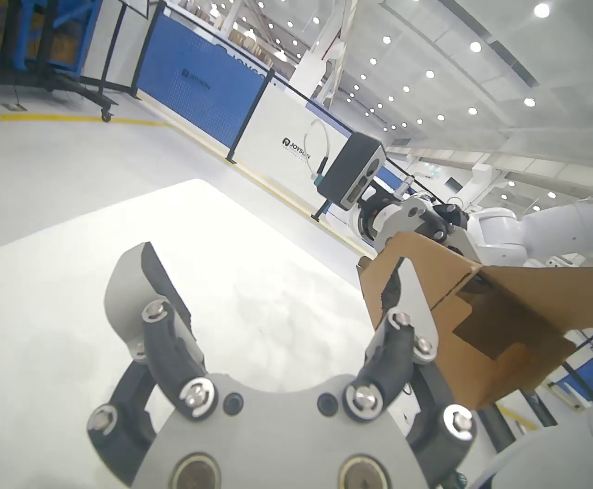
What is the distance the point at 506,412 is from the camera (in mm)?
1873

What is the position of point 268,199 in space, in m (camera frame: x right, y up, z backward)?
(-0.180, 0.611, -2.783)

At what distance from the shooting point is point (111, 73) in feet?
7.82

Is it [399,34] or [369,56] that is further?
[369,56]

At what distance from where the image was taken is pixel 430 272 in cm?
15.0

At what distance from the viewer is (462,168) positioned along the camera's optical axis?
513.8 centimetres

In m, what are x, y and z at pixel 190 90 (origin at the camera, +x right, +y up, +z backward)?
(-1.184, 2.016, -2.723)

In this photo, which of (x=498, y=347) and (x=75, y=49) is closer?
(x=498, y=347)

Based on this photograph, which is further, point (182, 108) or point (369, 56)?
point (369, 56)

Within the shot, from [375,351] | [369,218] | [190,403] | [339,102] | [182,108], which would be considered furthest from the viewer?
[339,102]

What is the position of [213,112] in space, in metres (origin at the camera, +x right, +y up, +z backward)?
(-0.902, 1.758, -2.800)

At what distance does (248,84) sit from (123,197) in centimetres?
217.8

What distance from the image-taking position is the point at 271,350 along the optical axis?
31.4cm

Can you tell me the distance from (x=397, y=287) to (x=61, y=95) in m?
2.96

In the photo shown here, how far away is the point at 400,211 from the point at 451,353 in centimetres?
15.8

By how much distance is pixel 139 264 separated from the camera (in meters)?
0.09

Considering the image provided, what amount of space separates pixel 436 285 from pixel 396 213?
0.13 meters

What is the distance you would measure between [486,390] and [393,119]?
7369 mm

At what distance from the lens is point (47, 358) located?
16.6cm

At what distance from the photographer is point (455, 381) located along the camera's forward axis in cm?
13.9

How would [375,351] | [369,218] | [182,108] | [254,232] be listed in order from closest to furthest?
1. [375,351]
2. [369,218]
3. [254,232]
4. [182,108]

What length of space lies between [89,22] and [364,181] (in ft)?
10.44

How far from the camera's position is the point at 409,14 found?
10.702ft
